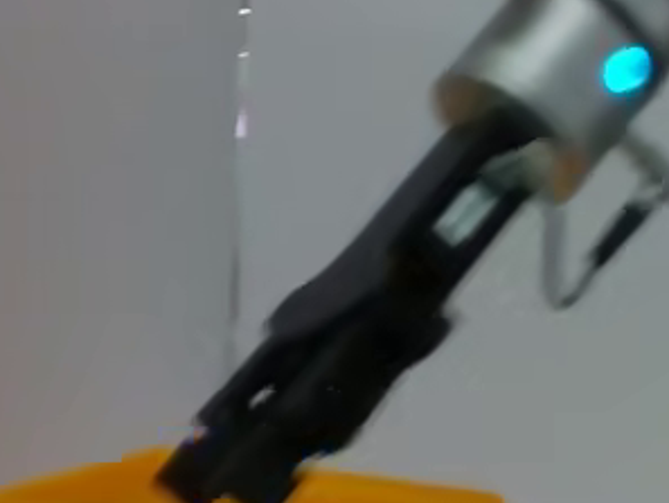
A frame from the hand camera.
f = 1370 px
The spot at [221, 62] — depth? 95.8 centimeters.
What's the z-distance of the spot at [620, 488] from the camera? 89.1 centimeters.
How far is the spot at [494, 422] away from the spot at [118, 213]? 28.7 centimeters.
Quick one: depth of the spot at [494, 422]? 92.2 centimeters.
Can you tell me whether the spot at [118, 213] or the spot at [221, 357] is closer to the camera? The spot at [118, 213].
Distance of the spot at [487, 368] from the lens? 92.3 centimeters.
